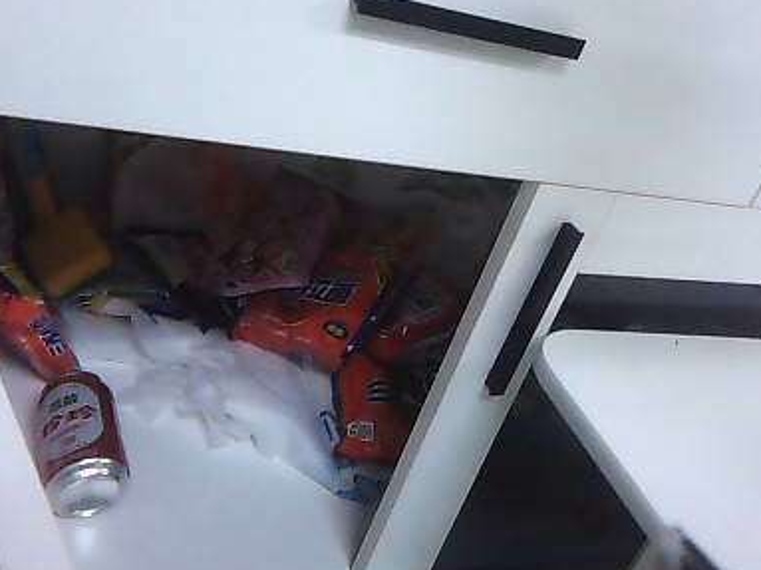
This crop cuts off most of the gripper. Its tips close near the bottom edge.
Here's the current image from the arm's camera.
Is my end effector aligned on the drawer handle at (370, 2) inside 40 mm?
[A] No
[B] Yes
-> [A]
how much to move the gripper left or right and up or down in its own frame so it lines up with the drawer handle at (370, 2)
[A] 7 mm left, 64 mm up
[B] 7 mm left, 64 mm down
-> [B]
